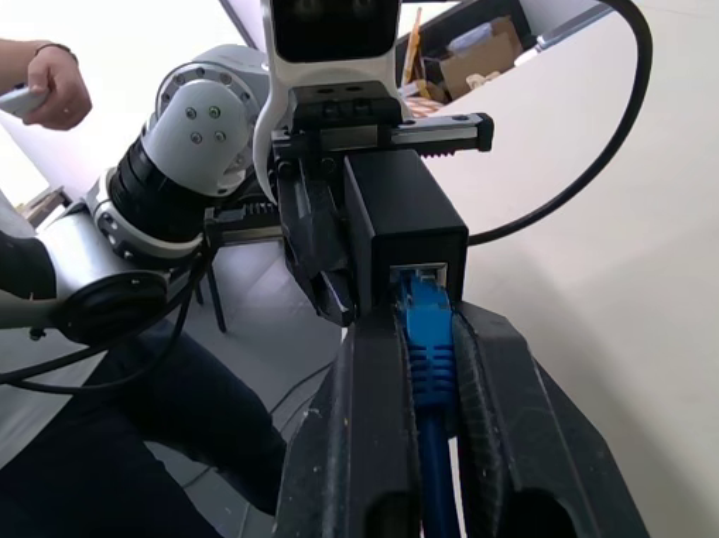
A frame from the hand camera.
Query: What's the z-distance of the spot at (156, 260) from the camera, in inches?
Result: About 12.0 in.
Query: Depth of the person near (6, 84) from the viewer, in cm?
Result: The person near (6, 84) sits about 71.1 cm away.
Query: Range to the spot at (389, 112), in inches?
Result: Somewhere near 6.7 in.
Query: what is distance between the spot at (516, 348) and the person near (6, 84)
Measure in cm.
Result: 82.9 cm
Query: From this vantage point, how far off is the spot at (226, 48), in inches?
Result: The spot at (226, 48) sits about 10.2 in away.
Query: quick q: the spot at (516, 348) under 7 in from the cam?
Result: yep
